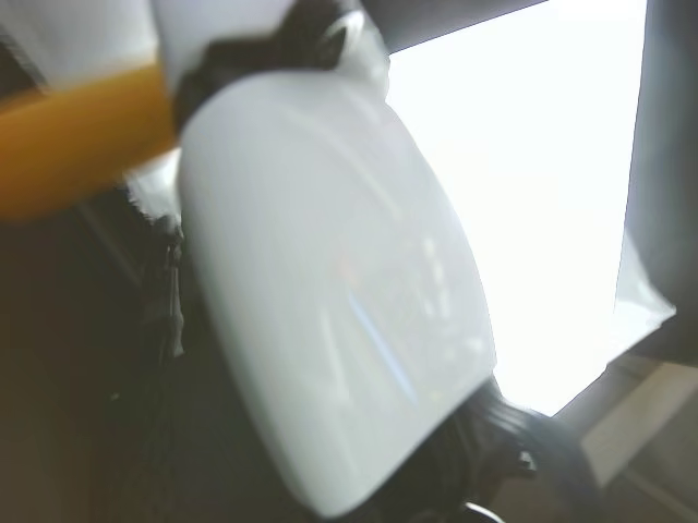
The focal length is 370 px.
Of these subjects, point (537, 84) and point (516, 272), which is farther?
point (516, 272)

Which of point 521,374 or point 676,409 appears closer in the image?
point 521,374

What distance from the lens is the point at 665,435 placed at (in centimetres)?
166.8

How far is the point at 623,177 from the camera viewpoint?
1.527 ft

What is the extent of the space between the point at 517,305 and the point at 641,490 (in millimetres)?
1786

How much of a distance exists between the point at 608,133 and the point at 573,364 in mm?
377

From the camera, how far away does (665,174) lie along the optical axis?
466mm

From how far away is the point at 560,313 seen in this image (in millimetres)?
541

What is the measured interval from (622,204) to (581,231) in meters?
0.07

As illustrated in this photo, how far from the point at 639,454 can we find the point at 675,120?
1.84 metres

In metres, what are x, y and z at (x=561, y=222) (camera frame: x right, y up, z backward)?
(0.257, 0.092, -0.462)

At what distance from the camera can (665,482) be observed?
5.224 feet

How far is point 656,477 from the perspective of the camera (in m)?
1.61

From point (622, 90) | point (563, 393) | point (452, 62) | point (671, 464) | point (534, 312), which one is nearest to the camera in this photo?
point (452, 62)

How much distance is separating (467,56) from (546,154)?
15.3 cm

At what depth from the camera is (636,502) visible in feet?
5.25

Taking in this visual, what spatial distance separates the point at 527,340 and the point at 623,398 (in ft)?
5.63

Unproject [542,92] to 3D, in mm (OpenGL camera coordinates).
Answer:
(187, 210, -367)

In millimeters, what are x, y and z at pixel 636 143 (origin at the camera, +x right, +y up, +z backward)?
(353, 194, -452)

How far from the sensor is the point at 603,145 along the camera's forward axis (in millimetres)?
428

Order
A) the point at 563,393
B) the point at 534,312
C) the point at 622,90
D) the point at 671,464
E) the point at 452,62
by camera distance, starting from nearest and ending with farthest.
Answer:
1. the point at 452,62
2. the point at 622,90
3. the point at 534,312
4. the point at 563,393
5. the point at 671,464

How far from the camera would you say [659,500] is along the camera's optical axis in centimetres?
156.9

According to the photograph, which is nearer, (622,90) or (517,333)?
(622,90)
